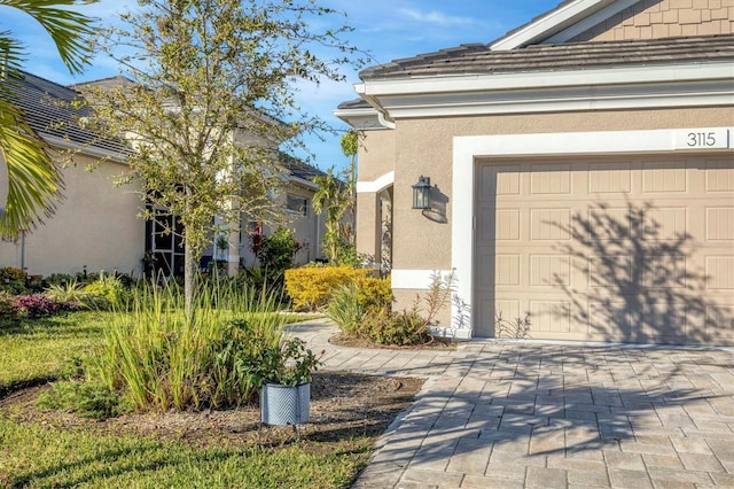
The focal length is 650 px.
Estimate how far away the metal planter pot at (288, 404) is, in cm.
452.7
